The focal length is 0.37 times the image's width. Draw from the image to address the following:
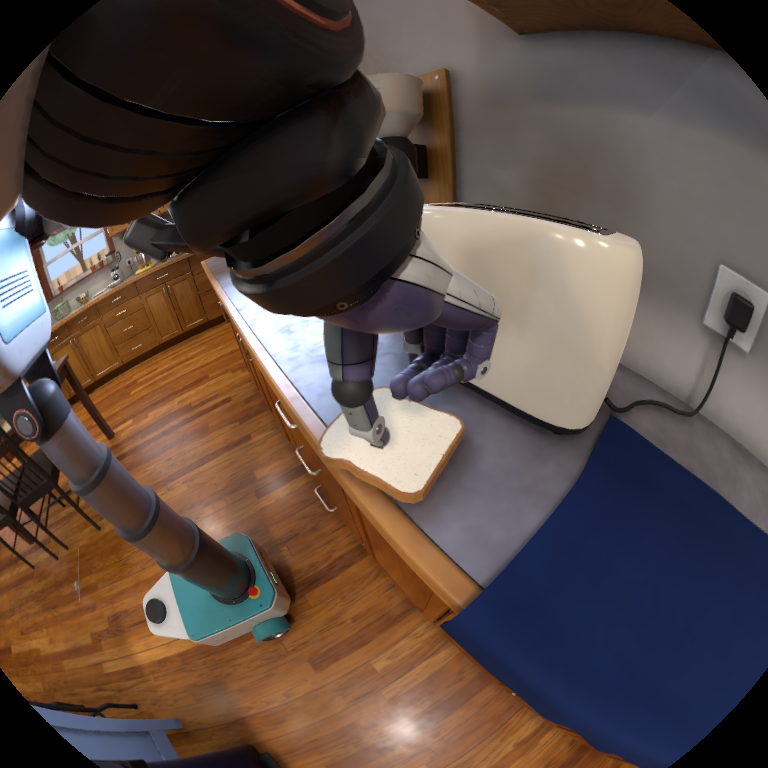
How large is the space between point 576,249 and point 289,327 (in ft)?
1.451

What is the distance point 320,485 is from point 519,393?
0.997m

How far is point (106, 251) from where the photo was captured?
325.3 cm

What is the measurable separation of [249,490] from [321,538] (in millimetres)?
454

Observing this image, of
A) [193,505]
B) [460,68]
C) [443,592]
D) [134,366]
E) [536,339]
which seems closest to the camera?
[443,592]

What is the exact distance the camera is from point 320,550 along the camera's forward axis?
997 millimetres

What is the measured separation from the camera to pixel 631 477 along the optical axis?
0.630 ft

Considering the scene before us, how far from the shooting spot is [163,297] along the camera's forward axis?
7.374ft

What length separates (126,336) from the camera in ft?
6.957

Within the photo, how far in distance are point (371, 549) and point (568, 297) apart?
93.2 centimetres

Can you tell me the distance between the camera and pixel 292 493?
1.216 metres

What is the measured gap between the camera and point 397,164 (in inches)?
2.37

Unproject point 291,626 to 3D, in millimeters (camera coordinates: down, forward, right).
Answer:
(875, 741, -334)

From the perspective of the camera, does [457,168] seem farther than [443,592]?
Yes

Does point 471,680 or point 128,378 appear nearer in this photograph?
point 471,680

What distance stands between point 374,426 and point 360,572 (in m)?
1.022

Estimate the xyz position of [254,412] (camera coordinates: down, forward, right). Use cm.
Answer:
(17.8, 166.9, -80.9)

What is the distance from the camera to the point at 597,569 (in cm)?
14.0

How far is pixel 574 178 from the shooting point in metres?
0.264

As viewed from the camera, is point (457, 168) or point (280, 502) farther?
point (280, 502)

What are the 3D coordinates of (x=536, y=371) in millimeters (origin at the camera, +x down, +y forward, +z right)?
(-11, 230, 135)

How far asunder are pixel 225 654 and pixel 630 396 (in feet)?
4.540

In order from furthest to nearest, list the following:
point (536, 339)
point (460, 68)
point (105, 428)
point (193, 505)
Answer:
point (105, 428), point (193, 505), point (460, 68), point (536, 339)
